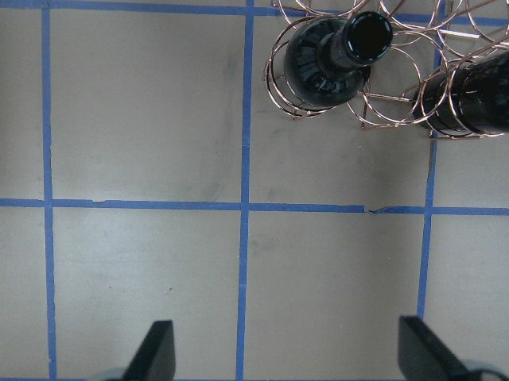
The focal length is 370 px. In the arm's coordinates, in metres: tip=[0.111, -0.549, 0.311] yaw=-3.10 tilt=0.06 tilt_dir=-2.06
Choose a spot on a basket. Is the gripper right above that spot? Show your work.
Basket: at (382, 98)
Spot straight below the gripper: (259, 226)
Offset right in the picture ≈ 0.154 m
Offset up in the picture ≈ 0.158 m
Picture right, in the arm's axes = (cos(yaw), sin(yaw)) = (cos(-3.10), sin(-3.10)) = (-0.999, -0.042)
Picture up, in the arm's axes = (-sin(yaw), cos(yaw)) = (0.042, -0.999)
Move = offset right · picture right + offset up · picture up = 0.154 · (-0.999, -0.042) + 0.158 · (0.042, -0.999) = (-0.147, -0.164) m
Goal = tip + move = (0.111, -0.549) + (-0.147, -0.164) = (-0.036, -0.713) m
Distance to move = √((-0.147)² + (-0.164)²) = 0.220 m
Lined up (within 0.02 m)? 0.220 ≥ 0.02, so no
